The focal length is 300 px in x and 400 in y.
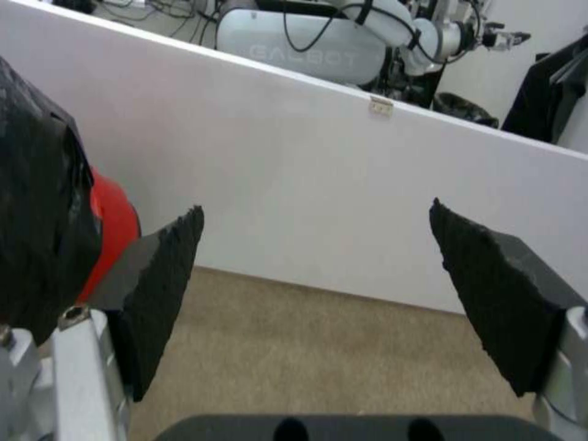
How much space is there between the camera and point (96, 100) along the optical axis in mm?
562

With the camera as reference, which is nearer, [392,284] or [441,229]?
[441,229]

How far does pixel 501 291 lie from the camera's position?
0.294ft

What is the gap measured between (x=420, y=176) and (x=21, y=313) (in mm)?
647

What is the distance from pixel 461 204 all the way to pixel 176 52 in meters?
0.62

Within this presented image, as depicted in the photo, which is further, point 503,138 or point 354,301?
point 354,301

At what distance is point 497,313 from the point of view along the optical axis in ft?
0.30

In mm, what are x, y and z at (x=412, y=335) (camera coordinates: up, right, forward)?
(-227, 316, 784)

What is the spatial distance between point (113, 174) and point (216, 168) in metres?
0.22

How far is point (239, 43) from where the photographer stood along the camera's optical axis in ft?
2.76

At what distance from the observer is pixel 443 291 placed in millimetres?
781

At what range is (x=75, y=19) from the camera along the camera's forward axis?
494 mm

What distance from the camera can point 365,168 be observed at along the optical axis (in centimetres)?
61.6

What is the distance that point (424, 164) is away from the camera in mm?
610

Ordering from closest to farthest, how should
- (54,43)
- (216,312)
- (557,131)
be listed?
(54,43)
(216,312)
(557,131)

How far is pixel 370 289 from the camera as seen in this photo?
780 millimetres

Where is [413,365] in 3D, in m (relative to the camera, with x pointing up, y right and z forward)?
(-0.267, 0.296, 0.730)

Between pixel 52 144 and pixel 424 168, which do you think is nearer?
pixel 52 144

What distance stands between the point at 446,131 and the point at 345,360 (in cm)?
43.6

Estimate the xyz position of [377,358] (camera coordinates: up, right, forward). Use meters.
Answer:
(-0.250, 0.205, 0.723)

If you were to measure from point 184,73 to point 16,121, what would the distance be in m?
0.27

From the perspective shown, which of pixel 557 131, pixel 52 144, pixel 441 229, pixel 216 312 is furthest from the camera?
pixel 557 131

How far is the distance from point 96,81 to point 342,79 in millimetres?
645
